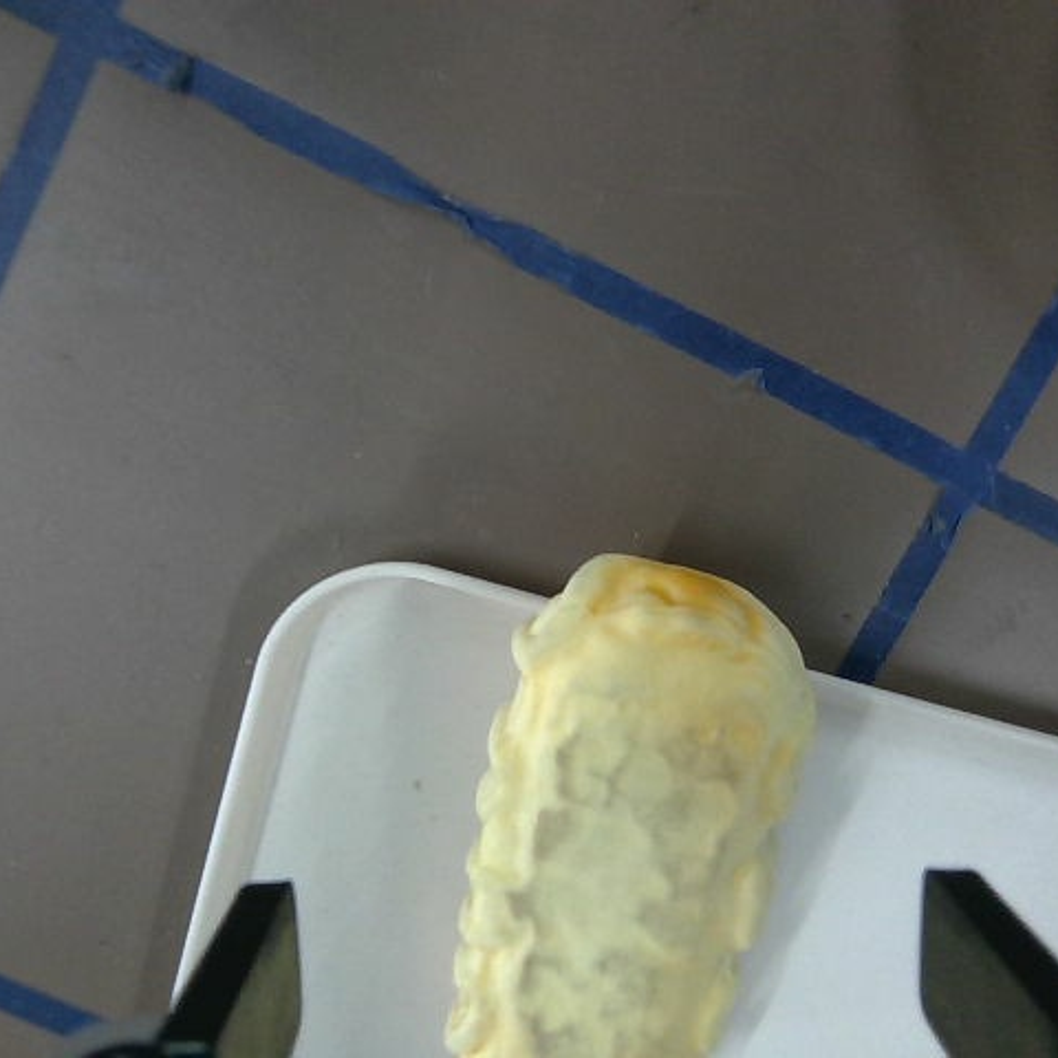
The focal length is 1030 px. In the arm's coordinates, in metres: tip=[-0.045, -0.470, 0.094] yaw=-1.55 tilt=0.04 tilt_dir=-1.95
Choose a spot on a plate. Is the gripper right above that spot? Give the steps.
Plate: at (382, 677)
Going straight down, the gripper lands at: (574, 768)
Error right in the image ~ -0.045 m
Error up in the image ~ 0.010 m
Image right, in the arm's axes = (cos(yaw), sin(yaw)) = (cos(-1.55), sin(-1.55)) = (0.021, -1.000)
Image up, in the arm's axes = (-sin(yaw), cos(yaw)) = (1.000, 0.021)
Move = error right * image right + error up * image up = -0.045 * (0.021, -1.000) + 0.010 * (1.000, 0.021) = (0.009, 0.045) m
Target = tip + move = (-0.045, -0.470) + (0.009, 0.045) = (-0.036, -0.425) m
Length of the move = sqrt(0.009**2 + 0.045**2) = 0.046 m
Lined up (within 0.02 m)? 0.046 >= 0.02, so no
